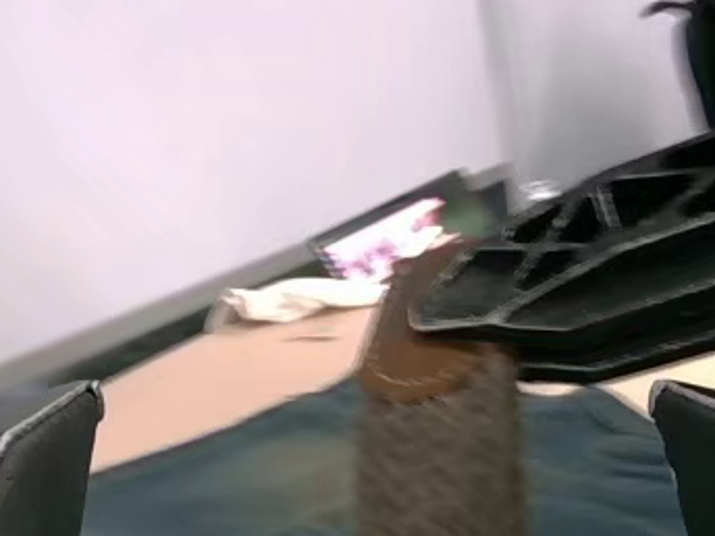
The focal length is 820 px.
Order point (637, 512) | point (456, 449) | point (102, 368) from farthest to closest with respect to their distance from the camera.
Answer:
point (102, 368) > point (637, 512) > point (456, 449)

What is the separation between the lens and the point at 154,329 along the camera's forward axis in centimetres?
77.4

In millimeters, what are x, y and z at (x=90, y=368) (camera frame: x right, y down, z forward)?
(-241, 90, 713)

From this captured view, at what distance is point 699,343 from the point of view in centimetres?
12.2

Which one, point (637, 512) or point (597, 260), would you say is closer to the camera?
point (597, 260)

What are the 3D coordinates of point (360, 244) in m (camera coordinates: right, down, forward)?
(0.001, -0.024, 0.858)

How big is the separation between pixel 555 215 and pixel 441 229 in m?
0.833

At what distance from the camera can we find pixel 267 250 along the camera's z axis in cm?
89.9

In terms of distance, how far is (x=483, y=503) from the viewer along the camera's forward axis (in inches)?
4.34

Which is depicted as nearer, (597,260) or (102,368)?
(597,260)

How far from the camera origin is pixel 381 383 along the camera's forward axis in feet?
0.411

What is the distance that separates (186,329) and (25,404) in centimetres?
72.9

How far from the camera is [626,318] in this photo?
0.119 meters

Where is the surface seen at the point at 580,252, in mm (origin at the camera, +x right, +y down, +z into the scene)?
(33, -2, 122)

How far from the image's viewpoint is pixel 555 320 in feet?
0.397

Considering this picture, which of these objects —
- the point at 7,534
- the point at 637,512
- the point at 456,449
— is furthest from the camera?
the point at 637,512

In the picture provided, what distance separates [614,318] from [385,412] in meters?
0.036

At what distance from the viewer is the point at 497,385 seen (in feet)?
0.393

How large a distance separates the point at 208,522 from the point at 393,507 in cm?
27.7

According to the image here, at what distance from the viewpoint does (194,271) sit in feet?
2.700

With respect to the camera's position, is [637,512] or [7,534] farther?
[637,512]

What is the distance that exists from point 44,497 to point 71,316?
0.674m

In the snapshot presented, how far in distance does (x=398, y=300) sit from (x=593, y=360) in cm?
3.4
